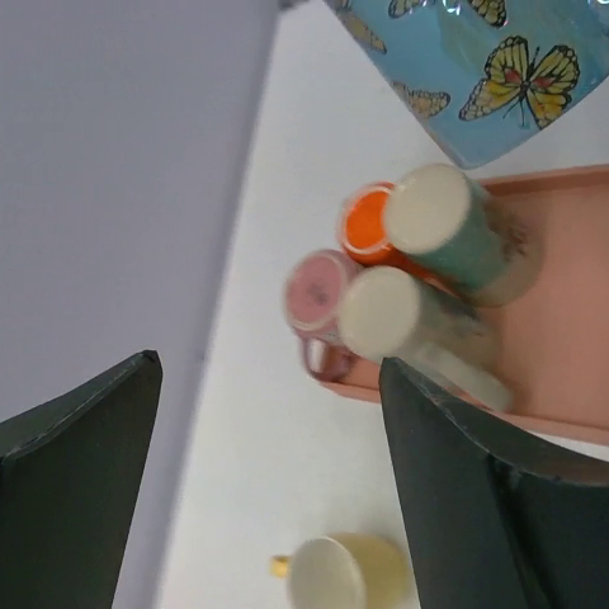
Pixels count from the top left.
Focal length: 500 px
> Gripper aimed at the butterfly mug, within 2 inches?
no
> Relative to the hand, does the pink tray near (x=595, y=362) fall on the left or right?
right
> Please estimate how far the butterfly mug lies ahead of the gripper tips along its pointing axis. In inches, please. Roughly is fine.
5 inches
